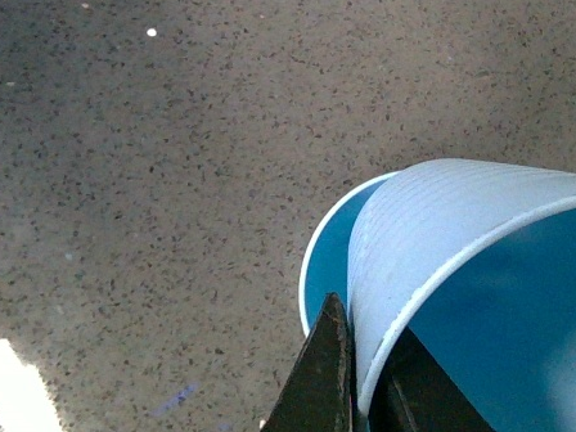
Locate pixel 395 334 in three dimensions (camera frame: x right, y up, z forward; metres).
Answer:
(0.015, -0.017, 0.072)

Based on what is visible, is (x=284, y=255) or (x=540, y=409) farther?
(x=284, y=255)

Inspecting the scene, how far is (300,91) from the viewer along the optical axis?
236mm

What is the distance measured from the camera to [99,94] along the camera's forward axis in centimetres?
22.9

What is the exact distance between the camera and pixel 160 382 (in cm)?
21.9

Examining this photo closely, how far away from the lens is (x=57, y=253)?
0.220 metres

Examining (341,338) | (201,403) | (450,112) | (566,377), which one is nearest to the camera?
(341,338)

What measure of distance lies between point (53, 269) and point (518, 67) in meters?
0.236

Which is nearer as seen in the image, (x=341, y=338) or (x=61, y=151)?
(x=341, y=338)

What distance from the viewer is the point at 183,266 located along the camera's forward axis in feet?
0.735

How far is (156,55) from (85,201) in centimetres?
7.2

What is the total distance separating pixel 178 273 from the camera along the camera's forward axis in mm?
224

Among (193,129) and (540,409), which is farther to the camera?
(193,129)

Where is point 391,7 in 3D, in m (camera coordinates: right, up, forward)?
(0.051, 0.103, 0.244)

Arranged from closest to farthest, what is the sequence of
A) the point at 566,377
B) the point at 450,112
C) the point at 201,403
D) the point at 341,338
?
the point at 341,338 → the point at 566,377 → the point at 201,403 → the point at 450,112

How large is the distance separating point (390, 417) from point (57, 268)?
18.3cm

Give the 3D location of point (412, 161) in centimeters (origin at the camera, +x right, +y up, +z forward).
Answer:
(5.9, 2.6, 23.9)

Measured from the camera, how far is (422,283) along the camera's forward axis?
70mm

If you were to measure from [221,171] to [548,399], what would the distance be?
0.153 m

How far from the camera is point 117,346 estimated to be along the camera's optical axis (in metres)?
0.219

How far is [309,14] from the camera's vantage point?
0.788 feet

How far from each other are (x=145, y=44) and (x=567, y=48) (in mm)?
209

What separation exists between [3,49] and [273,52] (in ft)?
0.391
